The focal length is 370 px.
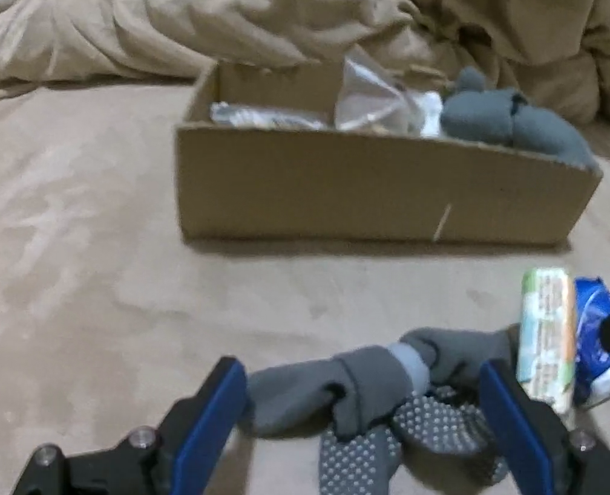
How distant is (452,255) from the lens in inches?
8.16

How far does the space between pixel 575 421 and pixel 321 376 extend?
13.2cm

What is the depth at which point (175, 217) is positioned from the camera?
0.699 ft

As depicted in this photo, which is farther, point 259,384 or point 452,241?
point 452,241

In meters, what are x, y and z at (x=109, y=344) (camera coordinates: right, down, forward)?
(-0.092, 0.043, 0.152)

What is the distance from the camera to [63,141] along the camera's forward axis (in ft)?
0.976

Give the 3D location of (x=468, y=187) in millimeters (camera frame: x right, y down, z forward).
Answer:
(85, -33, 181)

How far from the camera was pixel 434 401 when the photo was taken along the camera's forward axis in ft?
0.404

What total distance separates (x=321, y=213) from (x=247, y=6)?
30.2 centimetres

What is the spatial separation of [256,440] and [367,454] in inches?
1.71

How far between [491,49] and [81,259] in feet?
1.577

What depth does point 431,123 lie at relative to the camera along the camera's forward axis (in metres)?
0.242

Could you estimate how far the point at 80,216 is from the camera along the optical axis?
0.690 ft

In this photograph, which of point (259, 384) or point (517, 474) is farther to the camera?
point (259, 384)

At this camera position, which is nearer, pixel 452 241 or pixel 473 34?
pixel 452 241

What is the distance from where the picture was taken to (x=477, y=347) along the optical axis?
132mm

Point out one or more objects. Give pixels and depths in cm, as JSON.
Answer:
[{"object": "cardboard box", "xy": [379, 193], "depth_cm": 18.2}]

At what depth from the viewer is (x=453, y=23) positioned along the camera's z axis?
0.380 metres
